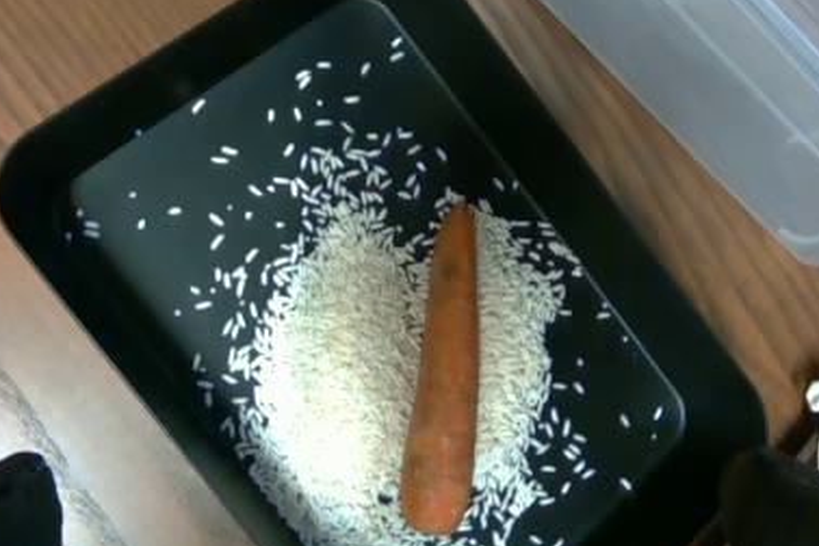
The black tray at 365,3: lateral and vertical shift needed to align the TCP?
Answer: Left: 0.4 in, up: 1.2 in.
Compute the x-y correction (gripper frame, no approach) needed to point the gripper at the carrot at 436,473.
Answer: Right: 0.7 in, down: 4.8 in.
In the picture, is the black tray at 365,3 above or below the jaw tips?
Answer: Above.
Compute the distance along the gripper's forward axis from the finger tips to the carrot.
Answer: 5.0 in.
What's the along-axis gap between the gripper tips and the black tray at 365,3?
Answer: 9.8 in.
